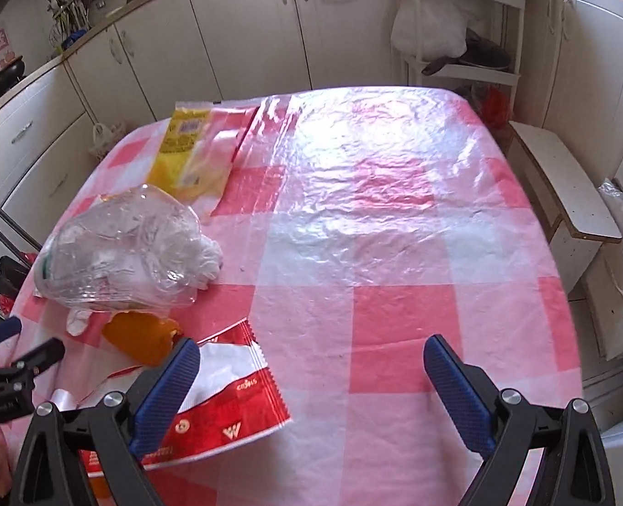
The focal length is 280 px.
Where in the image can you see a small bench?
(563, 193)

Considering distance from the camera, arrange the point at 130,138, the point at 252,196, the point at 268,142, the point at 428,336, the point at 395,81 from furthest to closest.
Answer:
the point at 395,81 → the point at 130,138 → the point at 268,142 → the point at 252,196 → the point at 428,336

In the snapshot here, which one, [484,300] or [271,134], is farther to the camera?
[271,134]

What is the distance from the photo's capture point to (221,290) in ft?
0.521

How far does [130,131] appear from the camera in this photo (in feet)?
3.597

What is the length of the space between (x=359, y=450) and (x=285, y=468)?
0.109 ft

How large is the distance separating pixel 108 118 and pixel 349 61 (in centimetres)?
116.6

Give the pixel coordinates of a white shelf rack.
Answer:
(457, 24)

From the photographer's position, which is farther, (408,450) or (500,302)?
(500,302)

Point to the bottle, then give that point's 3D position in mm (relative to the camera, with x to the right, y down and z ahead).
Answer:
[124, 248], at (-94, -3, 119)

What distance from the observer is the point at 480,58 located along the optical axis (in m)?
0.577

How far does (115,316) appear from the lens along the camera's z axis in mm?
131

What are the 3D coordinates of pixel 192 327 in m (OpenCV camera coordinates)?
(-0.068, 0.042, 0.147)

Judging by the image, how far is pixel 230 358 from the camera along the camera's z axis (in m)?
0.128

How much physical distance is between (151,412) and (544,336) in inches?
7.00

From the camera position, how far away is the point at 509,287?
0.128m

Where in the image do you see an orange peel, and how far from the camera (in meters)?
(137, 333), 0.126 meters

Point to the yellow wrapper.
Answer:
(189, 148)

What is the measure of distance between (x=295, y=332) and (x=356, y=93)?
11.02 inches

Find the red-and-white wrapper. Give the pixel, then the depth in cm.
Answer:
(229, 395), 10.6 cm

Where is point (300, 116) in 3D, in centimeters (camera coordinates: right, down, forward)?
(-1.2, -14.4, 27.2)

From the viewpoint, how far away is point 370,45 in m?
0.767

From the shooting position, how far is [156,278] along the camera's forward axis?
124mm
